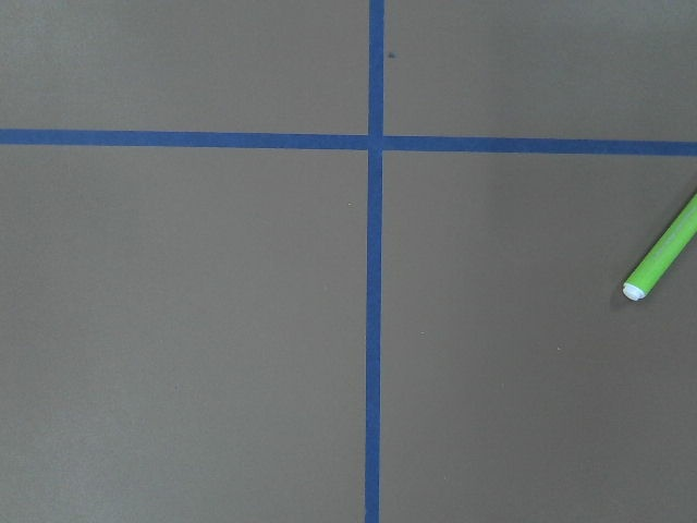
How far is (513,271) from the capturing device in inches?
14.06

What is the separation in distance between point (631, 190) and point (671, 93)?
7.4 cm

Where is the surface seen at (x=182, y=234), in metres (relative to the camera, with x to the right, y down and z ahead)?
(-0.114, -0.020, 0.347)

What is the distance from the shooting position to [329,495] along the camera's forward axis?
35.8 cm

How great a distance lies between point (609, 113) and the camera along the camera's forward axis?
35.5 cm

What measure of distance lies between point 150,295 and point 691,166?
0.39m

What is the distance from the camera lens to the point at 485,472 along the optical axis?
1.187ft

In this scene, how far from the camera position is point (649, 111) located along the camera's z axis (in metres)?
0.36

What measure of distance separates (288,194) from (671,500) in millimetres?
356

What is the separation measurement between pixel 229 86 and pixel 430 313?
0.21 meters

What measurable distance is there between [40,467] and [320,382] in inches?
7.97

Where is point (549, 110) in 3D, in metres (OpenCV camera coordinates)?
(0.141, -0.107, 0.354)

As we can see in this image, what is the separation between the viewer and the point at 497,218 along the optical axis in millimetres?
355

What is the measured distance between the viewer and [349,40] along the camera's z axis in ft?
1.14

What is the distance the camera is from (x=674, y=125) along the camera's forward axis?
358 millimetres

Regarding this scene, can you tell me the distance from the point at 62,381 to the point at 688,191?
1.509ft

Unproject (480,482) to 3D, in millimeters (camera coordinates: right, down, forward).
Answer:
(95, 156, 362)

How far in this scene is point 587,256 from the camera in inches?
14.13
